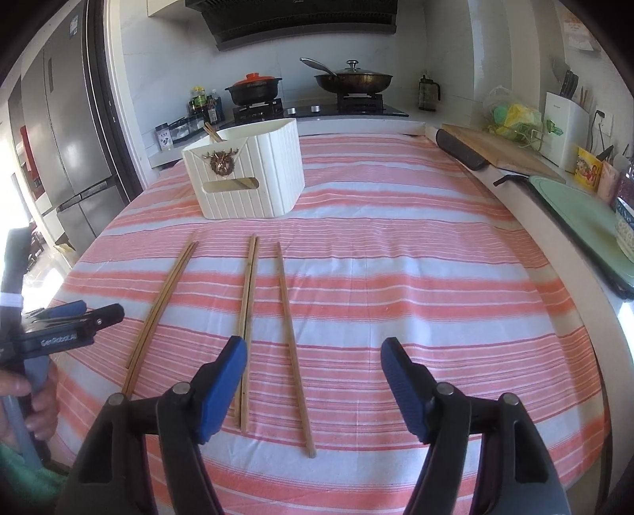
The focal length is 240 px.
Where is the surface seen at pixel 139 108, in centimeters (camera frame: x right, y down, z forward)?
(-68.0, -64.8, 59.9)

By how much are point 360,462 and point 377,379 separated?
0.07 m

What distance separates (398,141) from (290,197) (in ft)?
1.52

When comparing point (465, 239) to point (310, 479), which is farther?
point (465, 239)

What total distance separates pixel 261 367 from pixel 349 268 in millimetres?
135

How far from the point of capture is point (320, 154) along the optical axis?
0.53 metres

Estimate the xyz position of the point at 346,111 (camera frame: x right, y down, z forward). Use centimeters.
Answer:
(12.9, -62.0, 77.0)

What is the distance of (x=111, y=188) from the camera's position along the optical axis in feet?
2.48

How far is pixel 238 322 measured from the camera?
0.721ft

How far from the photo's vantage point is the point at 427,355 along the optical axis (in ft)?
0.57

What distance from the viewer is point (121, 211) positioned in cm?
84.2

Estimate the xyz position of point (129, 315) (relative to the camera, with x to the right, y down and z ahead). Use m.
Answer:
(-0.227, 0.052, 0.235)

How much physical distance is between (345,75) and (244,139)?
705 millimetres

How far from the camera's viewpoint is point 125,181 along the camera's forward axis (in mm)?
726

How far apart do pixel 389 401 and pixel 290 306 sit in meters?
0.12

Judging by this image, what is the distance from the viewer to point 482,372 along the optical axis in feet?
0.50

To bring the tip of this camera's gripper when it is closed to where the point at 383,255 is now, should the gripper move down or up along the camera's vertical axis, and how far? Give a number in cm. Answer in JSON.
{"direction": "up", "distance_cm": 5.7}

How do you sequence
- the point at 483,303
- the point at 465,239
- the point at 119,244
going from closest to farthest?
the point at 483,303, the point at 465,239, the point at 119,244

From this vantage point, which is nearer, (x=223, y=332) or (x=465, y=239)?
(x=223, y=332)

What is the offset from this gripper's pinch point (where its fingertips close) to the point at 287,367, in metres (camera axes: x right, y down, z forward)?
(-0.022, 0.038, 0.054)

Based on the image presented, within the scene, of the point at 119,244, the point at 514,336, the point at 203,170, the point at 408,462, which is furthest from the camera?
the point at 119,244

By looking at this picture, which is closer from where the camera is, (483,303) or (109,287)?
(483,303)

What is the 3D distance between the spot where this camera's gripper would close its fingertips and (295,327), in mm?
84

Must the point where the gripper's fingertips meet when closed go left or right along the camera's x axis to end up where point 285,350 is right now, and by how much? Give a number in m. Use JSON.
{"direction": "left", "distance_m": 0.024}

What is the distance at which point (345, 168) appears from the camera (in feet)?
1.46

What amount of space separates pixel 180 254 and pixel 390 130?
0.70 metres

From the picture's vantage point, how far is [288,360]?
18.7cm
